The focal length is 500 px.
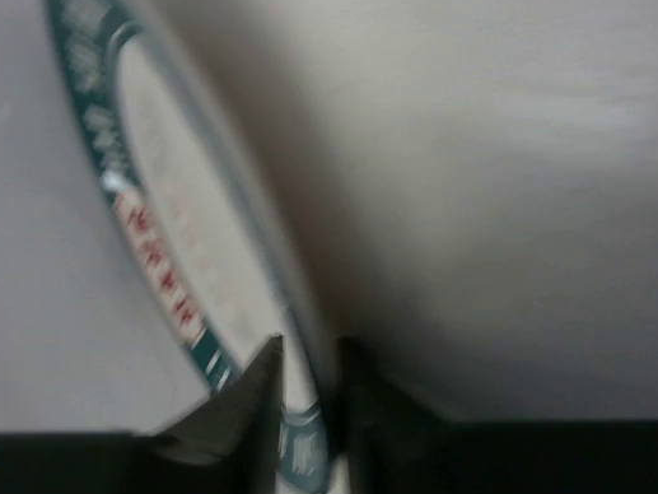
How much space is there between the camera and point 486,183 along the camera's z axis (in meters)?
0.074

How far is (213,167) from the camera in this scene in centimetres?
16.3

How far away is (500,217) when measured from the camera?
7.4cm

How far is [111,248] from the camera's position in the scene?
26.1 cm

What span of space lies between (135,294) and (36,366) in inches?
2.44

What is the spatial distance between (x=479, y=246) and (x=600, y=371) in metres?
0.024

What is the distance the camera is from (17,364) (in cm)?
24.6

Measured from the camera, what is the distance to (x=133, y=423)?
30.6cm

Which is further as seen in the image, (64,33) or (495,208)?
(64,33)

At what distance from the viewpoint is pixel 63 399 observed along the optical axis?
26.8 centimetres

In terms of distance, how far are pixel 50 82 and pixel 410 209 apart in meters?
0.205

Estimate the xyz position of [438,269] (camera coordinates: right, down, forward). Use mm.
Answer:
(19, 4, 89)

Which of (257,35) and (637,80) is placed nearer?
(637,80)

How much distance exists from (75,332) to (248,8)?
22.3cm

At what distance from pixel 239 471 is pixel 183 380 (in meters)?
0.271

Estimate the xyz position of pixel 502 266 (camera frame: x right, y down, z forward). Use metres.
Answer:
(0.026, 0.003, 0.076)

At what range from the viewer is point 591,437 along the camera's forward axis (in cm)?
3.4

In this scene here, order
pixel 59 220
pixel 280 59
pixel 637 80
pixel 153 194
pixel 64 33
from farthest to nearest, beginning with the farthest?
pixel 59 220 > pixel 153 194 > pixel 64 33 > pixel 280 59 > pixel 637 80

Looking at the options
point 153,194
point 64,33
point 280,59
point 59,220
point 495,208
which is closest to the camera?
point 495,208

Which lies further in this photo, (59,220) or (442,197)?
(59,220)

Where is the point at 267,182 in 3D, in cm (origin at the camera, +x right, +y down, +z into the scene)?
(-1.6, -1.7, 13.1)

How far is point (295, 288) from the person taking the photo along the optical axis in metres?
0.139

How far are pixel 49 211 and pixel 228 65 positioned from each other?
0.161 m
